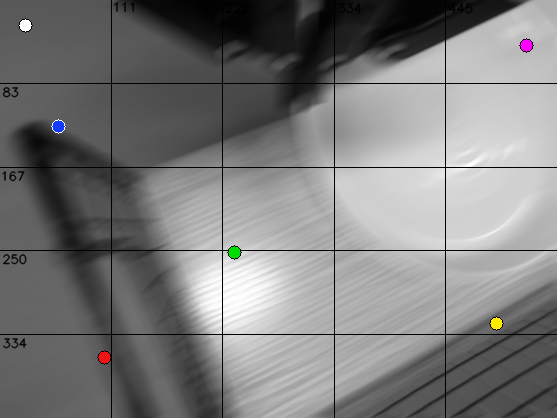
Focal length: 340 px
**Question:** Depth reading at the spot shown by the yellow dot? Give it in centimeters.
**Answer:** roughly 18.9 cm

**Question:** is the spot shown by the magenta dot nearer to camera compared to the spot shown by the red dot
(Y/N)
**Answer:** Y

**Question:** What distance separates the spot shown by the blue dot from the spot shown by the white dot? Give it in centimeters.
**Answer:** roughly 9.6 cm

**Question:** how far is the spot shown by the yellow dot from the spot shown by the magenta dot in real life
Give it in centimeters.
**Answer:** roughly 15.8 cm

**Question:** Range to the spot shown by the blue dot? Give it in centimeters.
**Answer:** roughly 30.1 cm

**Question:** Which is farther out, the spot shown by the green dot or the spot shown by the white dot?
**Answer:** the spot shown by the white dot

